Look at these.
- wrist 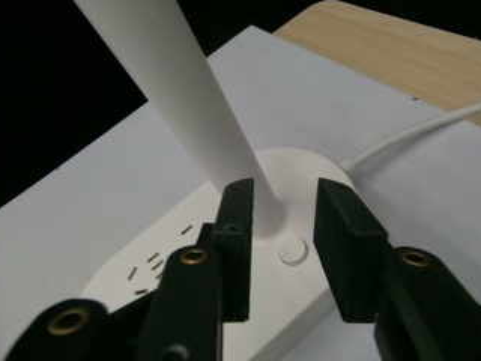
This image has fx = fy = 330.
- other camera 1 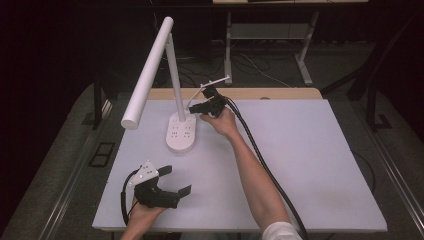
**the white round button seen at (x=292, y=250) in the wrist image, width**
0.014 m

